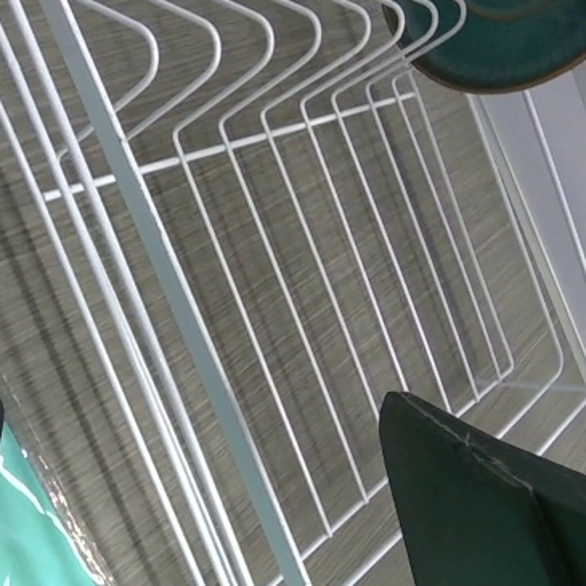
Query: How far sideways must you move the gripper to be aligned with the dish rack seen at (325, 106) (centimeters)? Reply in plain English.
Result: Taken left-right from the claw, the dish rack seen at (325, 106) is located 7.6 centimeters right.
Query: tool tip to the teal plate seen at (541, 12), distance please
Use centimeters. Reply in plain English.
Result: The Euclidean distance from the gripper fingertips to the teal plate seen at (541, 12) is 28.2 centimeters.
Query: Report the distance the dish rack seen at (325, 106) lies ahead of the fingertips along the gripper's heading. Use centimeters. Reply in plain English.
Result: Moving straight along its axis, the tool tip reaches the level of the dish rack seen at (325, 106) after 26.6 centimeters.
